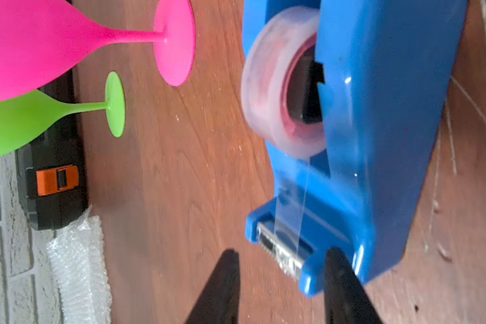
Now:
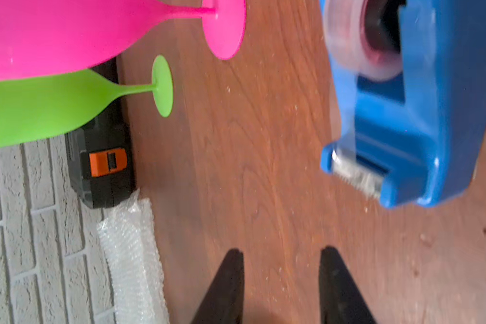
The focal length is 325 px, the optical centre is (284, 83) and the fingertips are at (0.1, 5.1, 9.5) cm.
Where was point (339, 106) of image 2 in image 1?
[271, 164]
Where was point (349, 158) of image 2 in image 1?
[272, 232]
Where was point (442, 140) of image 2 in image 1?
[368, 219]
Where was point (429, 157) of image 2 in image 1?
[356, 235]
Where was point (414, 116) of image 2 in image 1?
[339, 192]
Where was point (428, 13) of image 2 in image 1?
[346, 95]
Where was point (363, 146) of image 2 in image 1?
[290, 215]
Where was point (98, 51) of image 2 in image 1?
[18, 83]
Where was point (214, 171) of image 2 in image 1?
[162, 201]
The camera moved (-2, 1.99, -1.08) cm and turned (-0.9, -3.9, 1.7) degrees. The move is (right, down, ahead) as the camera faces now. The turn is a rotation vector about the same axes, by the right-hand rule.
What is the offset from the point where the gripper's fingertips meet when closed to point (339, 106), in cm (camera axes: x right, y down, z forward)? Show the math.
Same point in image 1: (271, 164)
Lens distortion: small
With the camera's turn undone = (271, 164) rotated by (0.9, 3.9, -1.7) degrees = (295, 159)
Disparity in y = 159 - 106 = 53 px
Pixels from centre = 159 - 83 = 76 px
Depth = (focal length * move down - pixels from centre * move ahead) / disparity = (325 * 1.99 - 76 * (-1.08)) / 53 = (646.75 - (-82.08)) / 53 = 728.83 / 53 = 13.8 cm
Right of the camera = (x - centre x) * depth / focal length = (339 - 284) * 13.8 / 325 = 2.3 cm
Down from the camera = (y - centre y) * depth / focal length = (106 - 83) * 13.8 / 325 = 1.0 cm
Offset = (right, down, depth) - fingertips = (2.3, 1.0, 13.8) - (0.1, 5.1, 9.5) = (2.2, -4.1, 4.3) cm
Would the fingertips close on that exact spot? no
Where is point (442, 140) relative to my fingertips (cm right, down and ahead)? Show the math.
Same point in image 1: (368, 219)
Lens distortion: small
With the camera's turn undone = (368, 219) rotated by (0.9, 3.9, -1.7) degrees = (395, 213)
Disparity in y = 213 - 140 = 73 px
Pixels from centre = 213 - 83 = 130 px
Depth = (focal length * move down - pixels from centre * move ahead) / disparity = (325 * 1.99 - 130 * (-1.08)) / 73 = (646.75 - (-140.4)) / 73 = 787.15 / 73 = 10.8 cm
Right of the camera = (x - centre x) * depth / focal length = (442 - 284) * 10.8 / 325 = 5.3 cm
Down from the camera = (y - centre y) * depth / focal length = (140 - 83) * 10.8 / 325 = 1.9 cm
Offset = (right, down, depth) - fingertips = (5.3, 1.9, 10.8) - (0.1, 5.1, 9.5) = (5.2, -3.2, 1.3) cm
Would the fingertips close on that exact spot? no
